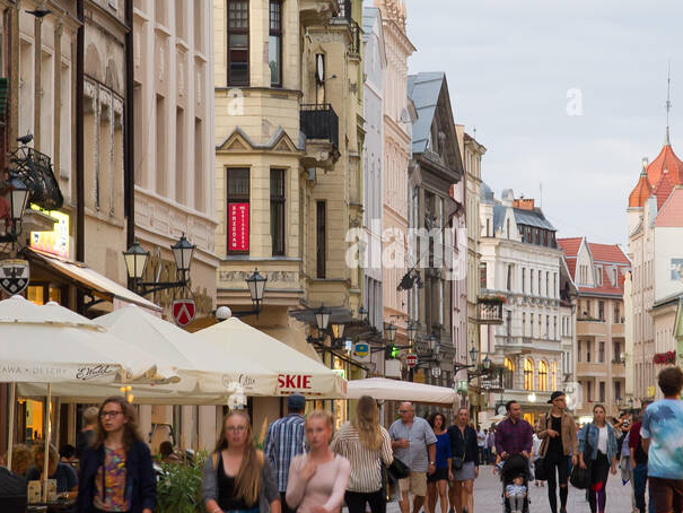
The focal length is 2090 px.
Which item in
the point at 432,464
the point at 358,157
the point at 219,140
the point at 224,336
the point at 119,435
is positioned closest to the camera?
the point at 119,435

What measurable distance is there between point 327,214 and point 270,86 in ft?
35.8

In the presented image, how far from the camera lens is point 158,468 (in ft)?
71.2

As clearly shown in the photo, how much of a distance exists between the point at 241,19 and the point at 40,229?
75.6ft

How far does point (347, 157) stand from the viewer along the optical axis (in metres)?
67.5

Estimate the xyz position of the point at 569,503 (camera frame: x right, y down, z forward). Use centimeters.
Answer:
(538, 582, 4911)

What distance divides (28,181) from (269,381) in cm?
469

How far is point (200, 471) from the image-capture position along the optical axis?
20.8 metres

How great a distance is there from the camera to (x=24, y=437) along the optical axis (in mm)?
34119

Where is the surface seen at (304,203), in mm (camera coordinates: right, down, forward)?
(-1031, -1455, 58170)

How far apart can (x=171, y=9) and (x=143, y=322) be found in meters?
21.6

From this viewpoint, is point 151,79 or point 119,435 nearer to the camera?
point 119,435

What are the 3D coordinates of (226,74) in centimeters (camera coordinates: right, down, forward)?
(-302, -479, 5521)

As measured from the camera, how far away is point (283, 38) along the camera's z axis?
55717mm

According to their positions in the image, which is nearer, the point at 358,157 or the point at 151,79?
the point at 151,79

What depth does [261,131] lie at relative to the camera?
181ft

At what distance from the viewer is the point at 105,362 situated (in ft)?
65.0

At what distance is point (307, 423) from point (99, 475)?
1.53m

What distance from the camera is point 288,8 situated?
183ft

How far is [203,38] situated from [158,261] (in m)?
7.90

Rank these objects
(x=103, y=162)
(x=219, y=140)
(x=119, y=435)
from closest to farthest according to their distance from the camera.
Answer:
(x=119, y=435), (x=103, y=162), (x=219, y=140)

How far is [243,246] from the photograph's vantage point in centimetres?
5478

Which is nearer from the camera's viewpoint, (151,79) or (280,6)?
(151,79)
